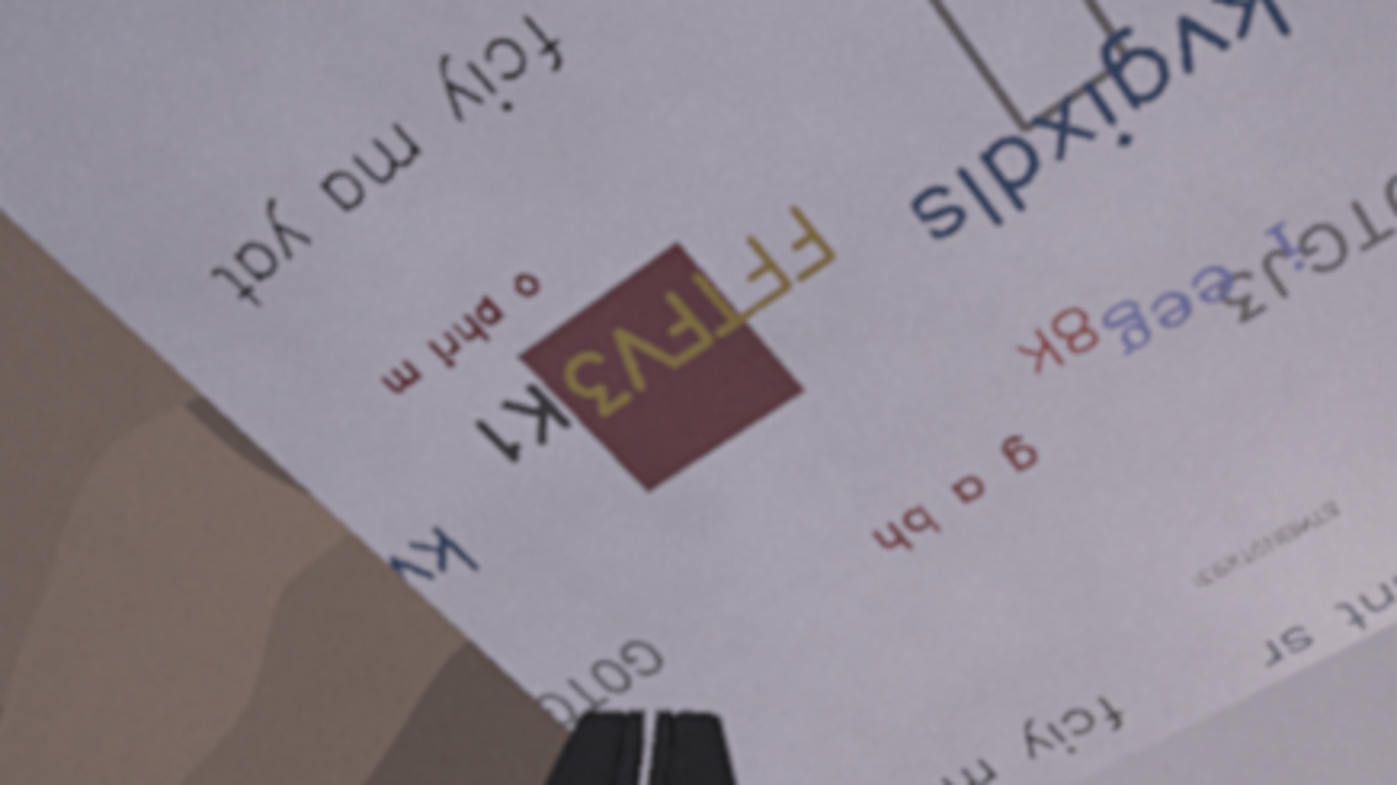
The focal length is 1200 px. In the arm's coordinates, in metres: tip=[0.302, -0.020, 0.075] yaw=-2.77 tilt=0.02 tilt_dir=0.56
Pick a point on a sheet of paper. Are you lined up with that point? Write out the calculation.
Sheet of paper: at (805, 81)
Spot straight below the gripper: (702, 389)
Error right in the image ≈ 0.015 m
Error up in the image ≈ 0.050 m
Image right, in the arm's axes = (cos(yaw), sin(yaw)) = (cos(-2.77), sin(-2.77)) = (-0.932, -0.363)
Image up, in the arm's axes = (-sin(yaw), cos(yaw)) = (0.363, -0.932)
Move = error right × image right + error up × image up = 0.015 × (-0.932, -0.363) + 0.050 × (0.363, -0.932) = (0.004, -0.052) m
New position = tip + move = (0.302, -0.020) + (0.004, -0.052) = (0.306, -0.072) m
Length of the move = √(0.004² + (-0.052)²) = 0.052 m
Lined up (within 0.02 m)? 0.052 ≥ 0.02, so no
